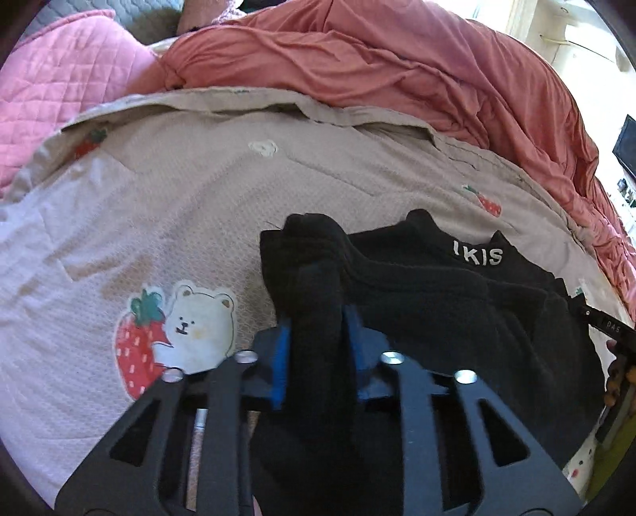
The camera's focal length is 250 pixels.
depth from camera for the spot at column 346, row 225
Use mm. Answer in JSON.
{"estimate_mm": 200}
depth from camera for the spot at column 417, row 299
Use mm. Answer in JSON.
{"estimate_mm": 134}
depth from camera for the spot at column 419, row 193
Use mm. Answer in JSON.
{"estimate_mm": 252}
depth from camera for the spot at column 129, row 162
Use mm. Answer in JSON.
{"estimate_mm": 192}
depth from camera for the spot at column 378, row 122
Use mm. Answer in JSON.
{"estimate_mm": 339}
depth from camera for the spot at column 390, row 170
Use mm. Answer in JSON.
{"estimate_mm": 263}
